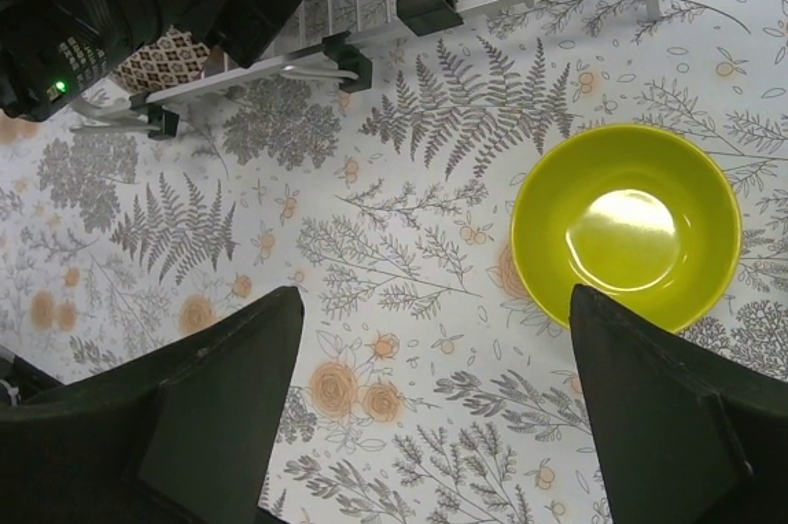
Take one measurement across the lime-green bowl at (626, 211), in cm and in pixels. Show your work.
Physical size ≈ 11.1 cm
Edge pixels: (513, 221), (740, 232)
Size in the image = √((740 − 513)² + (232 − 221)²) = 227 px
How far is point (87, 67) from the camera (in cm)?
21.9
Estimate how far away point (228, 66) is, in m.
0.441
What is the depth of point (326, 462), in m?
0.391
